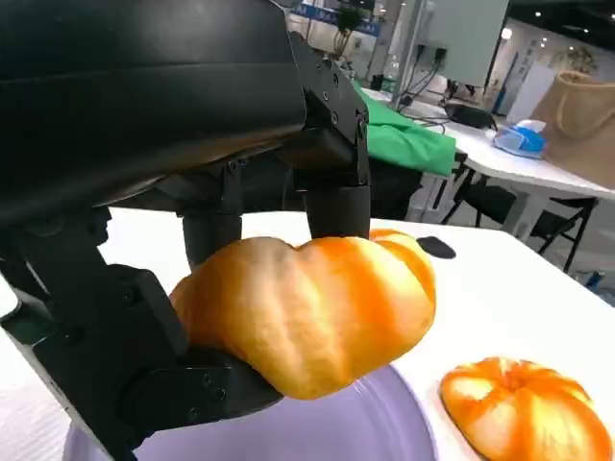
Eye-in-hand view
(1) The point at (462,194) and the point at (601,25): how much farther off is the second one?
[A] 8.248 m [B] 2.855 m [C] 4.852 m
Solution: B
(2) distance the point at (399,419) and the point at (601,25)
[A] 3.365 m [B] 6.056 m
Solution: B
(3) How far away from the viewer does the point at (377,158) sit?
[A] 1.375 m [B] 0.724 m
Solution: B
